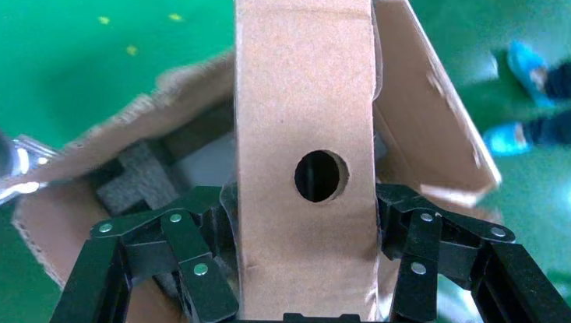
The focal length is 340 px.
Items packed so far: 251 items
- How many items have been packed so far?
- So far, 251 items have been packed.
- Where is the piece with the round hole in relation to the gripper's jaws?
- It is between the two black jaws of the gripper.
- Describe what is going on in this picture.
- A black gripper is holding a brown cardboard piece with a round hole in it. Below is an open cardboard box with grey things inside, and a person's blue shoes can be seen off to the right.
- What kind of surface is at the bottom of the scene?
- A green floor
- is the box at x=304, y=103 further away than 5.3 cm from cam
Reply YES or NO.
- YES
